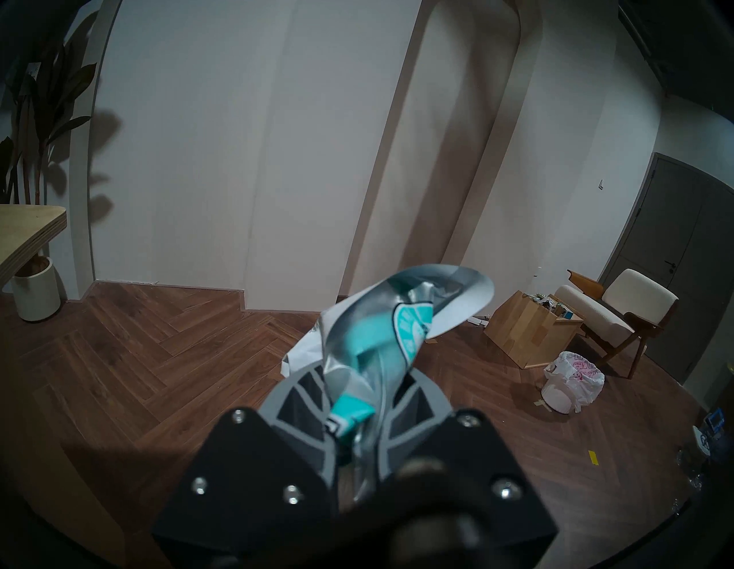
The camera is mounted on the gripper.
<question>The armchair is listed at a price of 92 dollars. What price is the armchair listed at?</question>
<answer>The armchair is listed at 92 dollars.</answer>
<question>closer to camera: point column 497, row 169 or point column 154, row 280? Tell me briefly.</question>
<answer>Going with point column 154, row 280.</answer>
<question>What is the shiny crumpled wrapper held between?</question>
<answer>The gripper's fingers</answer>
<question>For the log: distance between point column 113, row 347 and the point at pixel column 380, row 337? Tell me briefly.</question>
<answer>approx 4.2 ft</answer>
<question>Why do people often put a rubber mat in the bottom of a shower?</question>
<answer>It helps keep them from slipping on the wet surface.</answer>
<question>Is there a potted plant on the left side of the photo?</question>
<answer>Yes, there is a potted plant on the left.</answer>
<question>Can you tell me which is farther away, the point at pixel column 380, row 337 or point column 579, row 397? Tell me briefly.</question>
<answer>Point column 579, row 397 is the farther one.</answer>
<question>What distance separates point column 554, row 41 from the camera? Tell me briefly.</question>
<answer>Maybe 4.2 ft.</answer>
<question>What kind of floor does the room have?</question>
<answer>Brown herringbone wood-look floor</answer>
